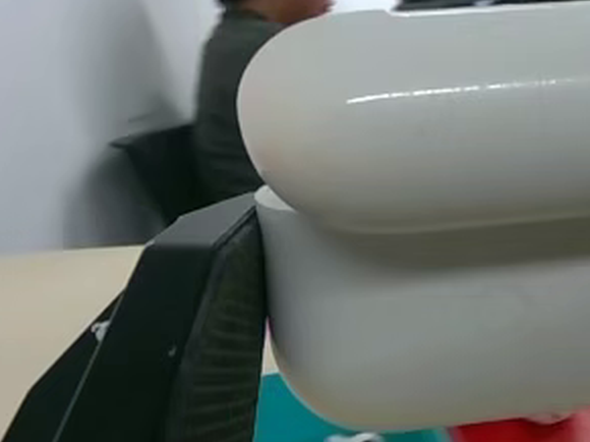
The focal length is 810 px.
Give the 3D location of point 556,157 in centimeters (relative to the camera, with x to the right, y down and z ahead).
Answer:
(2.6, -0.6, 7.7)

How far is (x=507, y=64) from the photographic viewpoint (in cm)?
7.7

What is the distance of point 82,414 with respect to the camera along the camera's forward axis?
2.61 inches

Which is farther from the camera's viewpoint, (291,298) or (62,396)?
(291,298)

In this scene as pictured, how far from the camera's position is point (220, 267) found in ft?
0.27

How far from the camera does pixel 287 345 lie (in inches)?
3.83

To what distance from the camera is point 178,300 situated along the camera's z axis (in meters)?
0.08

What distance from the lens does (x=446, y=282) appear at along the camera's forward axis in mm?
89

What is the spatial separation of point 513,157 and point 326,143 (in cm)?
1.8

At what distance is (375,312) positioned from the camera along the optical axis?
0.09 meters

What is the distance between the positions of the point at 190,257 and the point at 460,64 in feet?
0.11

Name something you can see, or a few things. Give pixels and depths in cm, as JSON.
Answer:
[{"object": "case", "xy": [491, 210], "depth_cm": 8.1}]

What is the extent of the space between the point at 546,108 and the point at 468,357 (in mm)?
31

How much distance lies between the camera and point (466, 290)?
0.292ft

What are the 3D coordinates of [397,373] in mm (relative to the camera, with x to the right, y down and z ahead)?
(12, 17, 92)
